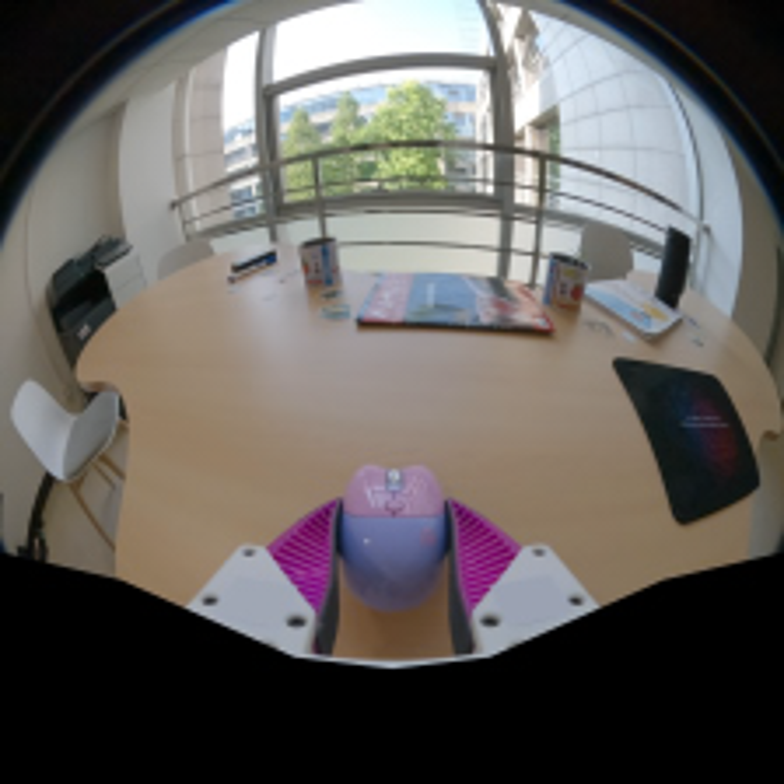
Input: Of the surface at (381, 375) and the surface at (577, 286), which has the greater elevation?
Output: the surface at (577, 286)
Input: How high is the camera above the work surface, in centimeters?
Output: approximately 20.5 centimeters
